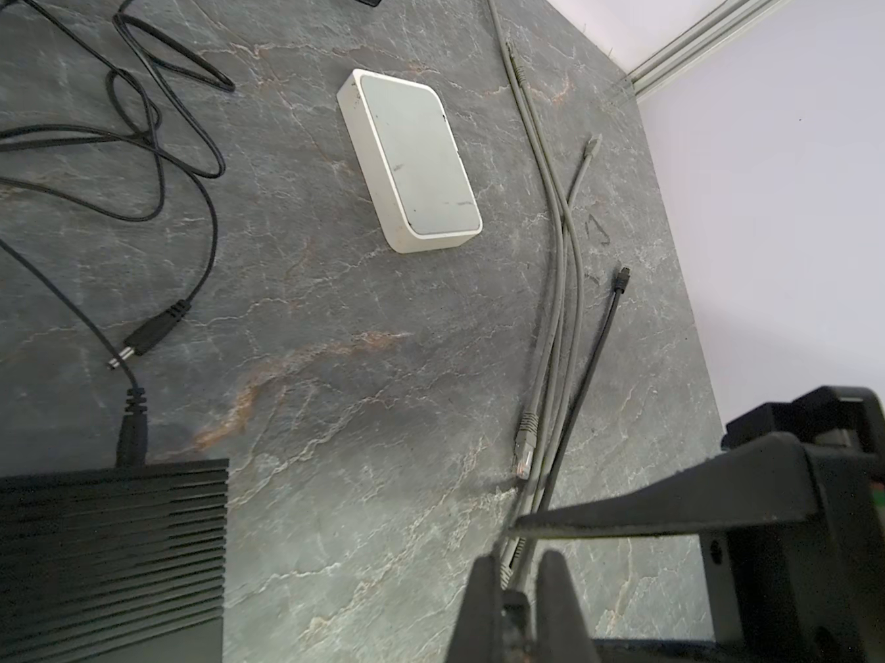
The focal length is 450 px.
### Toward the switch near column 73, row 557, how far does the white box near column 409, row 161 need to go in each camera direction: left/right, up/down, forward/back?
Left: 68 mm, down: 163 mm, back: 147 mm

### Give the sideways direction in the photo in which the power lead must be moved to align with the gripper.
Right

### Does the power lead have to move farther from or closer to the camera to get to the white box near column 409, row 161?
Farther

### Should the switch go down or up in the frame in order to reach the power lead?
Up

